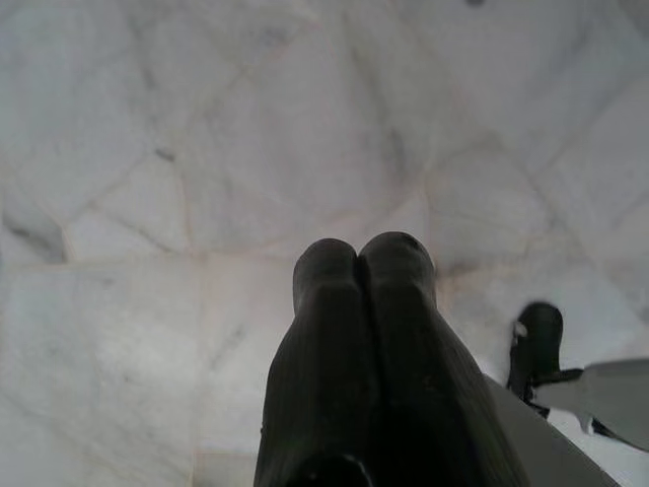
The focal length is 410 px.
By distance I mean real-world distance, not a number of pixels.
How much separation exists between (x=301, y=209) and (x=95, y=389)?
0.432m

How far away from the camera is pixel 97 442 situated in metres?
0.644

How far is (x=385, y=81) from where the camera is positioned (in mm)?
638

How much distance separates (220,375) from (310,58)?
1.696ft

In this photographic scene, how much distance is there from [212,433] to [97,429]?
0.182m

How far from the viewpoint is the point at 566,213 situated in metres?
0.638

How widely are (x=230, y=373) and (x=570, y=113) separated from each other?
674 millimetres

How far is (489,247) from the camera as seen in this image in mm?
636

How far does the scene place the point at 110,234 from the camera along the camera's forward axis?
642mm

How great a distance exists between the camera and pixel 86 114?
2.109 feet

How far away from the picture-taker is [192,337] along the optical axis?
64.3 cm

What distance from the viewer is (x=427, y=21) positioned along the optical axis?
0.640 meters

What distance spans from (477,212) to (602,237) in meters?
0.205

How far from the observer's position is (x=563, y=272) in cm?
63.8

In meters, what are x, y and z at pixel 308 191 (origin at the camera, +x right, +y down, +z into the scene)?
(-0.028, -0.080, 0.638)

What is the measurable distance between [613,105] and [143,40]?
74.9 cm

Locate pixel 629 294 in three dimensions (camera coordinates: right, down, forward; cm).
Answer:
(47.7, 8.2, 64.0)

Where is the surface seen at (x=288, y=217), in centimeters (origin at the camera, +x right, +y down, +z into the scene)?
(-6.0, -3.9, 63.9)
